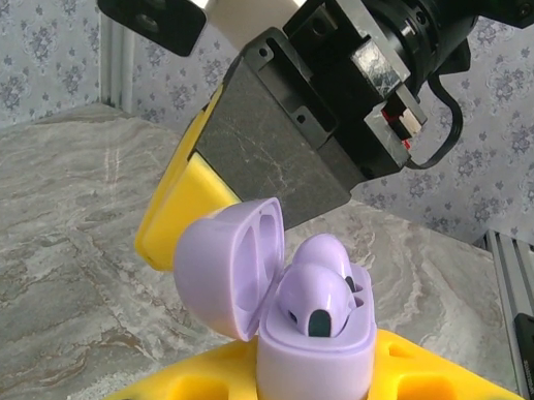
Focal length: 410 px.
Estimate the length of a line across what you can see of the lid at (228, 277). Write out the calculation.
Actual span ≈ 2.2 cm
Opposite edges: (228, 207), (228, 336)
Span in the image = 336 - 207 = 129 px
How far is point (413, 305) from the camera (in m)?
0.459
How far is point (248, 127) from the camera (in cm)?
11.8
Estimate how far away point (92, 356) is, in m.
0.314
